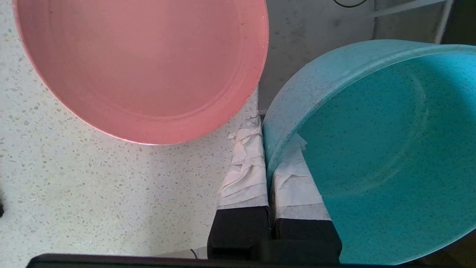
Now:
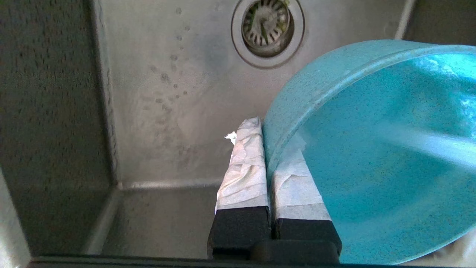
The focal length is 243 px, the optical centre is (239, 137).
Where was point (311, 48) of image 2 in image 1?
out of view
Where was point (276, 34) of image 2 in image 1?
out of view
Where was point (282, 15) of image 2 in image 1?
out of view
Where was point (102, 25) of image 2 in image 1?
out of view
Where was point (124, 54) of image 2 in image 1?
out of view
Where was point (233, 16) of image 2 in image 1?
out of view
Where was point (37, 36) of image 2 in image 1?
out of view
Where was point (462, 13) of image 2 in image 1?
out of view
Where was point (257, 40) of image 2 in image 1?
out of view
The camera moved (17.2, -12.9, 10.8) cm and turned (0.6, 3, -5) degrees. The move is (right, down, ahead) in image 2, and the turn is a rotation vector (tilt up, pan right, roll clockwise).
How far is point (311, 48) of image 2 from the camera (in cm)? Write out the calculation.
Same point in image 1: out of view, so can't triangulate
Estimated depth ≈ 39.0 cm
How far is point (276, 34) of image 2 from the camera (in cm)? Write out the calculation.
Same point in image 1: out of view, so can't triangulate
Estimated depth ≈ 36.6 cm
